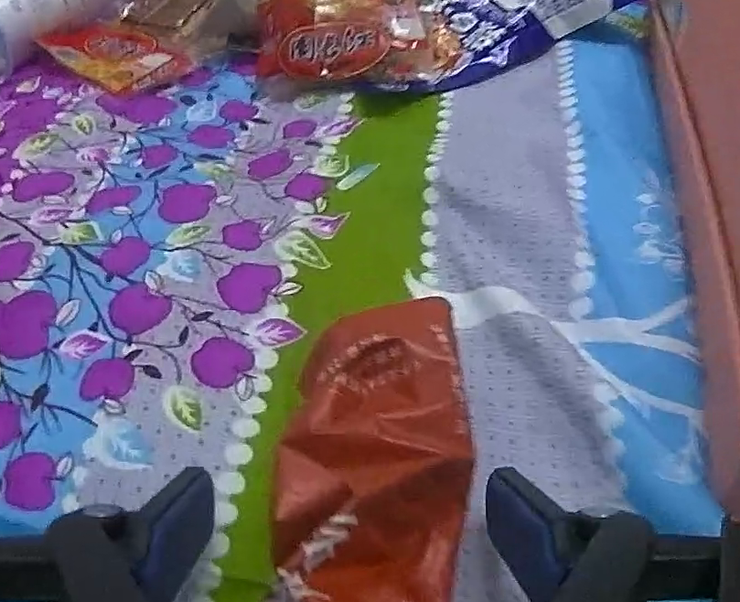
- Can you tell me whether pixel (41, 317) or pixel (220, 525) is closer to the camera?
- Pixel (220, 525)
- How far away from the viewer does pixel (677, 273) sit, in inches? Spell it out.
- Nine inches
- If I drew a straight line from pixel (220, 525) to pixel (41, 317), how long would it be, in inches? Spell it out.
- Four inches
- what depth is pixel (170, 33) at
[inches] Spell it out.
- Fourteen inches
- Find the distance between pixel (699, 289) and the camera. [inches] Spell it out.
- Nine inches
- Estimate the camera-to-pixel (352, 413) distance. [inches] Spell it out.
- Five inches
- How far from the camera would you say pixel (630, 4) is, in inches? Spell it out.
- Thirteen inches
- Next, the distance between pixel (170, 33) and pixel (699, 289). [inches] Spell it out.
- Twelve inches
